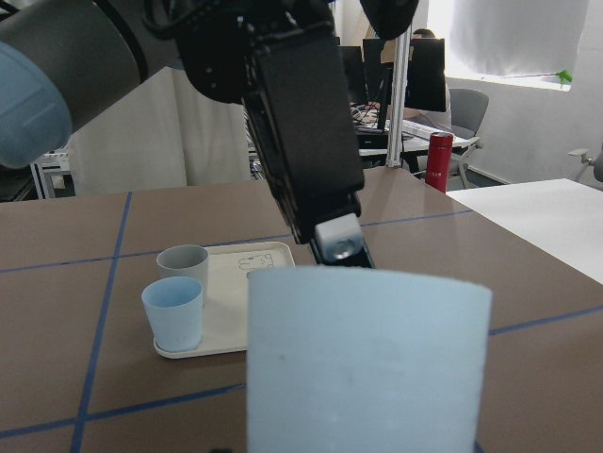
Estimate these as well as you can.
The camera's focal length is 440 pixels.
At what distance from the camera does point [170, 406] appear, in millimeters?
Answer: 502
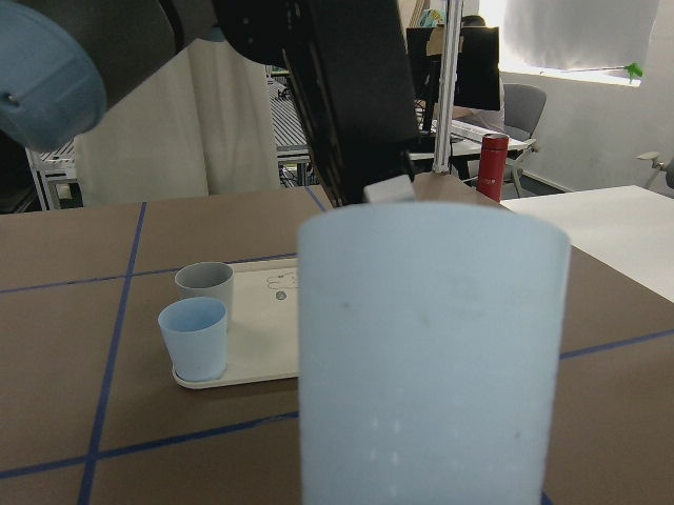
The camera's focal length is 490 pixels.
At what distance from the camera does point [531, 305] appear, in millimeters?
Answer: 138
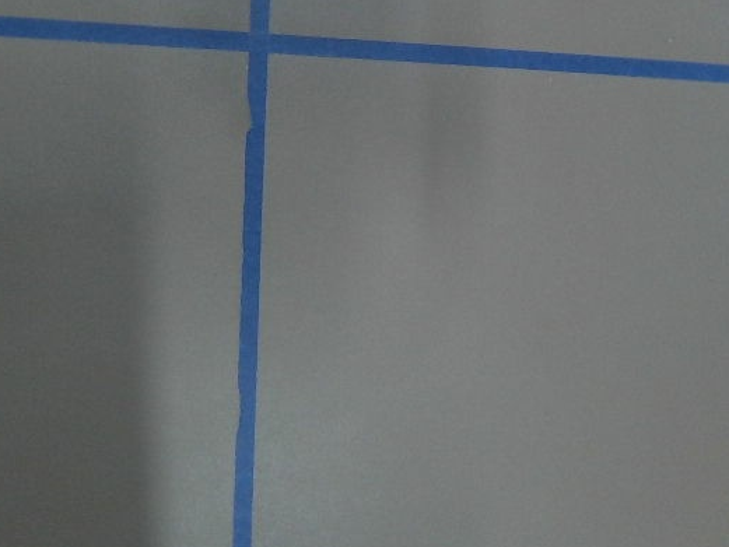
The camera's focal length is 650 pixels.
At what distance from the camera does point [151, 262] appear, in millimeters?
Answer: 327
